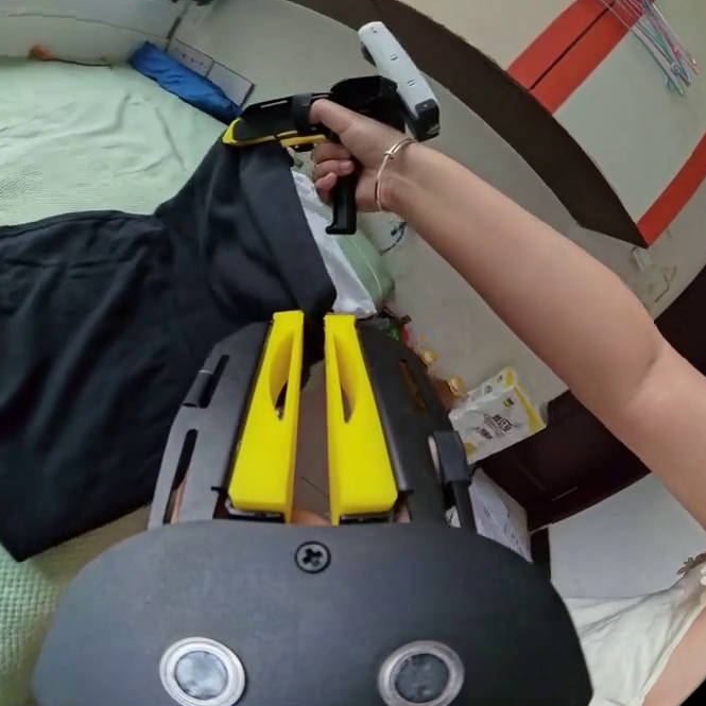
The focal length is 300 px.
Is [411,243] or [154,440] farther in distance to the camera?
[411,243]

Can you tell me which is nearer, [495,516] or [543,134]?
[543,134]

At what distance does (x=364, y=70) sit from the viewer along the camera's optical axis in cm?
94.2

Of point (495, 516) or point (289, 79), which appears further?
point (495, 516)

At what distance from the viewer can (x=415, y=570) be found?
0.160 ft

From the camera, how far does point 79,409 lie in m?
0.217

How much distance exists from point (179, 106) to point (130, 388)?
129.2 cm

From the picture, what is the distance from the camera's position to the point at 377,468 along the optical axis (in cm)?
7.4

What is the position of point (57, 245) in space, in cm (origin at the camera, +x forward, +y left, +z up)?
(25.7, 39.5, 13.9)

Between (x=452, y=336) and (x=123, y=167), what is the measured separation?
142.3 cm

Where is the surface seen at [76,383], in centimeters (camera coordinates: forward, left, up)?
(22.4, 28.4, -3.8)

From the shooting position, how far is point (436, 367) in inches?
59.39

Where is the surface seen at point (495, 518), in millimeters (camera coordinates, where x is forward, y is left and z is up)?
(1689, -948, -1080)

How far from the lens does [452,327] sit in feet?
4.618

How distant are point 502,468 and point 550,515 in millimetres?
777

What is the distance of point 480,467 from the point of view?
6.638 feet

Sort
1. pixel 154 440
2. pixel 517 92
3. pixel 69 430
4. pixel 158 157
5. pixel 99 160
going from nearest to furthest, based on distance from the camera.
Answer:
1. pixel 69 430
2. pixel 154 440
3. pixel 99 160
4. pixel 158 157
5. pixel 517 92

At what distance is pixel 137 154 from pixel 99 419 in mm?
648

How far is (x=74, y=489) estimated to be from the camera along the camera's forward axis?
180 mm

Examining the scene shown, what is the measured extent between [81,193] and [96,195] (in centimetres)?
2.9

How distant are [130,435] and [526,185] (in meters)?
1.493

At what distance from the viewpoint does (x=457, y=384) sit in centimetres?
144.2

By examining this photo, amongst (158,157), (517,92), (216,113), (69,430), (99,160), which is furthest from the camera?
(216,113)
